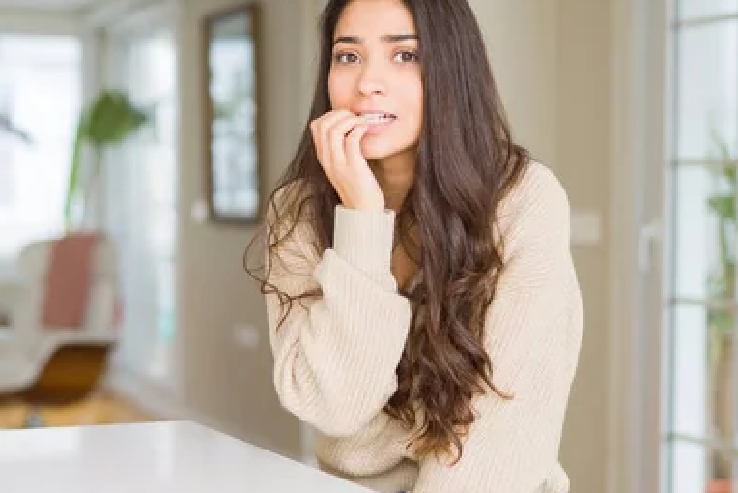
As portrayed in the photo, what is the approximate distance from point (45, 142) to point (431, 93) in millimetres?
8486

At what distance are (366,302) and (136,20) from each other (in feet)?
24.4

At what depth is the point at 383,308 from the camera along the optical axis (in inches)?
60.8

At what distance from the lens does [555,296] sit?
5.13 feet

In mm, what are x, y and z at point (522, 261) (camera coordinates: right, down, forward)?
(167, 17, 1573)

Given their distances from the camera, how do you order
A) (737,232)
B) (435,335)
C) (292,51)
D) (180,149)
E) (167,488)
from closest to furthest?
(167,488) < (435,335) < (737,232) < (292,51) < (180,149)

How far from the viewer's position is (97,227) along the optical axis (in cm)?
966

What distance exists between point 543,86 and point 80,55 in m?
6.02

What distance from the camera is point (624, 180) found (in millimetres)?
4067

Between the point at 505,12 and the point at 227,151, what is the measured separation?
2949 mm

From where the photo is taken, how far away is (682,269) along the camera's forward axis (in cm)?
401

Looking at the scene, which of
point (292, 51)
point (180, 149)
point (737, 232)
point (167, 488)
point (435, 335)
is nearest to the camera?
point (167, 488)

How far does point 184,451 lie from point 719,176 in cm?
272

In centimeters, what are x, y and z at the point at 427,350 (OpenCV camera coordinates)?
(6, 11, 156)

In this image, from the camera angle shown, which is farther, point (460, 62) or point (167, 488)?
point (460, 62)

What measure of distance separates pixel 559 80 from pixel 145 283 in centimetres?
507

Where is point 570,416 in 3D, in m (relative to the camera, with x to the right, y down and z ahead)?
(0.60, 0.50, 4.26)

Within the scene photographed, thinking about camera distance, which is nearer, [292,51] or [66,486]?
[66,486]

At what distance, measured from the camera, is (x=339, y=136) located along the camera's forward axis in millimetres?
1585

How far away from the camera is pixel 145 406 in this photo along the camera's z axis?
838 centimetres

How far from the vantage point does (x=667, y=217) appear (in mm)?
4014

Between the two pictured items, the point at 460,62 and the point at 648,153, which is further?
the point at 648,153

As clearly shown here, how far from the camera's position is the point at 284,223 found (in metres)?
1.75
